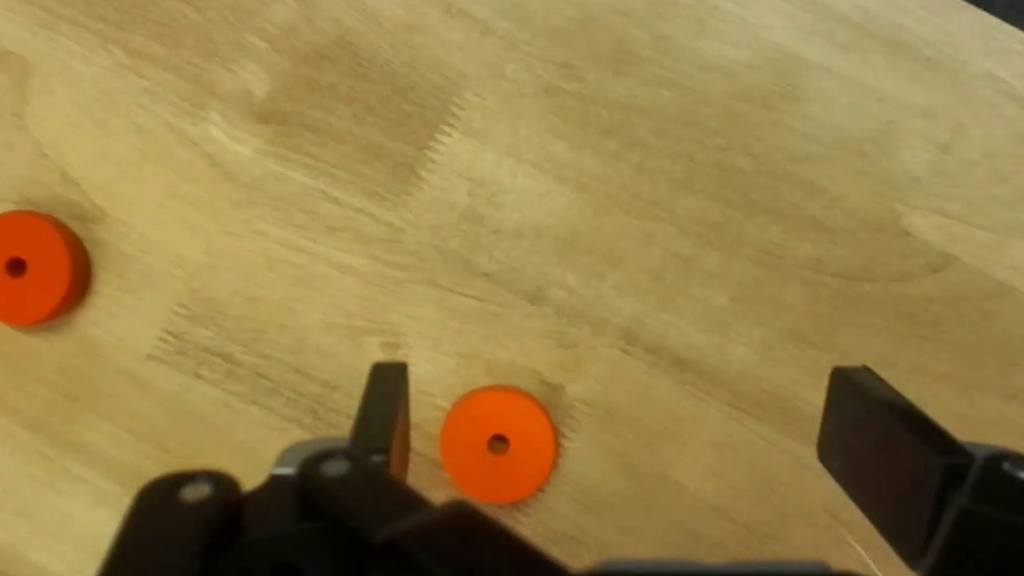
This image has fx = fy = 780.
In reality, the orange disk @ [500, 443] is 0.037 metres wide.
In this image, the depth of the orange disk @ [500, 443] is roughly 0.250 metres.
